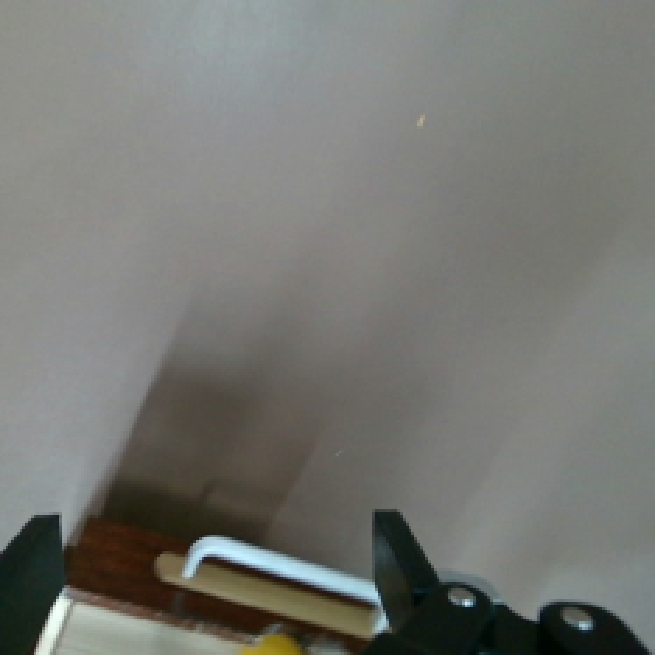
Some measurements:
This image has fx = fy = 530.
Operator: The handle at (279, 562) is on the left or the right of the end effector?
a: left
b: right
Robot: b
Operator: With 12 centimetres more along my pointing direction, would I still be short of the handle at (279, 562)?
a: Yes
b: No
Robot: a
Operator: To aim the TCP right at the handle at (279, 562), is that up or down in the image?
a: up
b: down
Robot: b
